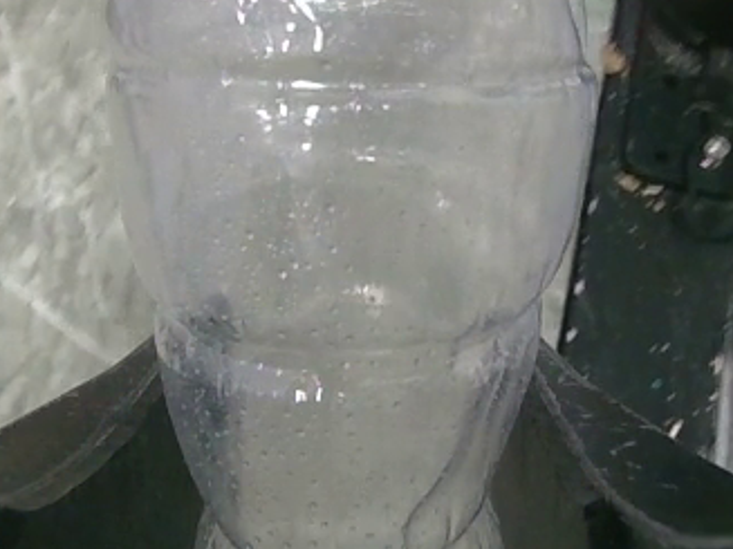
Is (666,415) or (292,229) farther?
(666,415)

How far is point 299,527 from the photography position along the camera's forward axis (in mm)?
95

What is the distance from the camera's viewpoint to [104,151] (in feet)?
1.184

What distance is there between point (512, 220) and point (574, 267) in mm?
279

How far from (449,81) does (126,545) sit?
57 millimetres

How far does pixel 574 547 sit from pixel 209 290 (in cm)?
4.0

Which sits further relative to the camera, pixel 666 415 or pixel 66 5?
pixel 66 5

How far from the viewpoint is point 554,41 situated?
0.083 meters

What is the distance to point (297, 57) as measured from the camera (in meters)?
0.074

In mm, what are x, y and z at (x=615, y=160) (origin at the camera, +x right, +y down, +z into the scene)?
(107, -49, 372)

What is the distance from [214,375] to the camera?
0.285 ft

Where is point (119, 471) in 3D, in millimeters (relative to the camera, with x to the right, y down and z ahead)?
(-24, 19, 88)

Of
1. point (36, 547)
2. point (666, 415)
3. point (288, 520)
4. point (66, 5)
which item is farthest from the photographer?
point (66, 5)

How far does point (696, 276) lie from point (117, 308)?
0.748ft

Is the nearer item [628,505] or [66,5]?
[628,505]

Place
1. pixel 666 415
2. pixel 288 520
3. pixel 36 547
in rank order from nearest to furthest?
1. pixel 36 547
2. pixel 288 520
3. pixel 666 415

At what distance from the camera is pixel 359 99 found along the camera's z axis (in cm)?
7.5

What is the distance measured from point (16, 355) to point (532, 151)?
285 mm

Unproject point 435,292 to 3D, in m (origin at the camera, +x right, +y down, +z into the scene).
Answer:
(0.007, 0.002, 0.082)

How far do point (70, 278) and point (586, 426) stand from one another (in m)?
0.281

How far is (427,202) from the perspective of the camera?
0.259 feet

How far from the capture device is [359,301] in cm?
8.1

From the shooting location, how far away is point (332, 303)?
8.1cm
